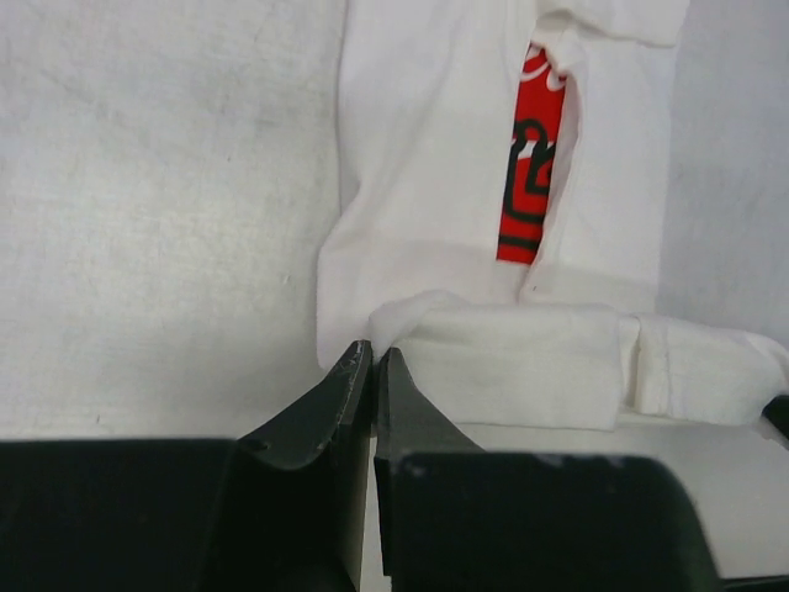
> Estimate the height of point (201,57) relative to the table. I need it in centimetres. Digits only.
0.0
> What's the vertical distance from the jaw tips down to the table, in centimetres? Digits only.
12.9
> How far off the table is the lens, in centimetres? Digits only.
27.2
